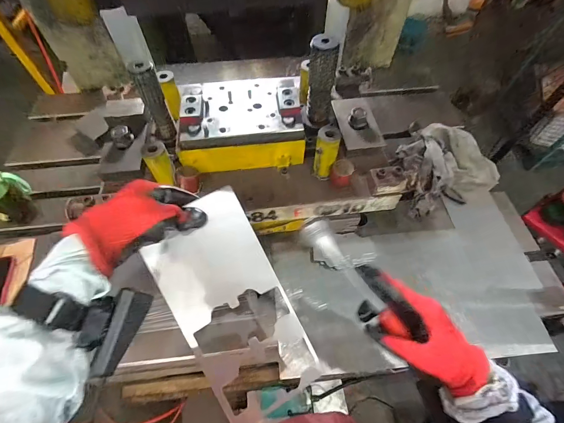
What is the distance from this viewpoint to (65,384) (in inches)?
9.12

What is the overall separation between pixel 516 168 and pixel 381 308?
2.480 m

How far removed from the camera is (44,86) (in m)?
1.032

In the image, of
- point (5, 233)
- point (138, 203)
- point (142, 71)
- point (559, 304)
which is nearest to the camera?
point (138, 203)

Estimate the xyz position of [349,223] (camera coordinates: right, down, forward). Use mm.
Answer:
(138, 25, 603)

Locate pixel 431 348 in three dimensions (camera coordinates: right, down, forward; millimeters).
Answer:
(160, 146, 315)

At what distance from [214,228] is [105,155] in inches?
14.86

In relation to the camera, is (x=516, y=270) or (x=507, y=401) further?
(x=516, y=270)

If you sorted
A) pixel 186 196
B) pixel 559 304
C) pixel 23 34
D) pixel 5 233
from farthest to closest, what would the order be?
pixel 23 34 → pixel 5 233 → pixel 559 304 → pixel 186 196

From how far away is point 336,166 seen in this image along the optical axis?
1.748ft

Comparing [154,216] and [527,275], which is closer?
[154,216]

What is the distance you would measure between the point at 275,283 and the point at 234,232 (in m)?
0.077

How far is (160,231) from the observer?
287mm

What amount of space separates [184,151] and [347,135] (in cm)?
32.9

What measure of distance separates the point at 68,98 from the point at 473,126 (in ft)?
8.603

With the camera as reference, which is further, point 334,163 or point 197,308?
point 334,163

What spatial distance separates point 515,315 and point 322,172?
0.475 meters

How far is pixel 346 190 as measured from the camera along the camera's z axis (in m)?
0.559

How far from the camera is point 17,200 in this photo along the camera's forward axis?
664 millimetres

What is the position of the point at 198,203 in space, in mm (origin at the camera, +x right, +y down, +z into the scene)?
(-95, -9, 333)

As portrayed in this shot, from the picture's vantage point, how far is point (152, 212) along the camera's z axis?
28.4 cm

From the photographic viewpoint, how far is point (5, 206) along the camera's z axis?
662 millimetres

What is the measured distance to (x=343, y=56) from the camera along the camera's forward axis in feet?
3.077
